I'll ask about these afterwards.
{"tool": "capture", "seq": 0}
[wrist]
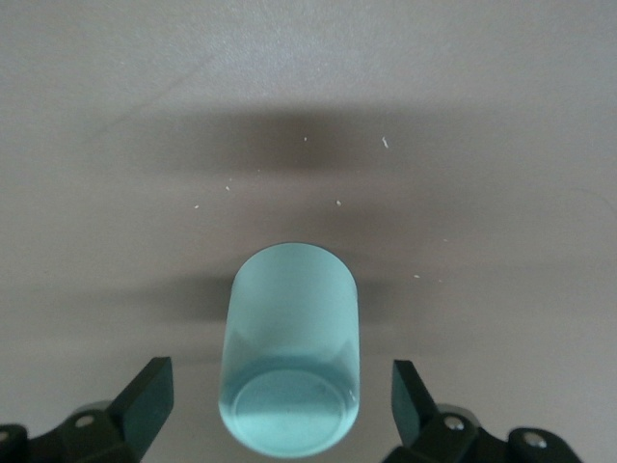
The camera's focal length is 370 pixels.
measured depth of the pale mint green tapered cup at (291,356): 5.4 in
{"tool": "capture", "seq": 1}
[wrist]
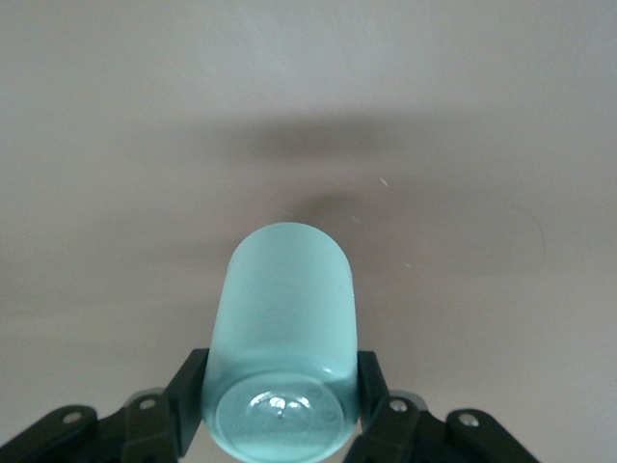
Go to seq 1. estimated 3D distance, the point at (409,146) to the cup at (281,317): 8.2 in
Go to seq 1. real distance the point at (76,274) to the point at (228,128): 7.6 in
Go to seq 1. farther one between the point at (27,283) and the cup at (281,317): The point at (27,283)
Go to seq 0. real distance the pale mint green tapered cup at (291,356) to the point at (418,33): 6.0 in
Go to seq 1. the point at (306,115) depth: 11.2 in
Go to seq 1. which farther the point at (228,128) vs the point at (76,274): The point at (76,274)
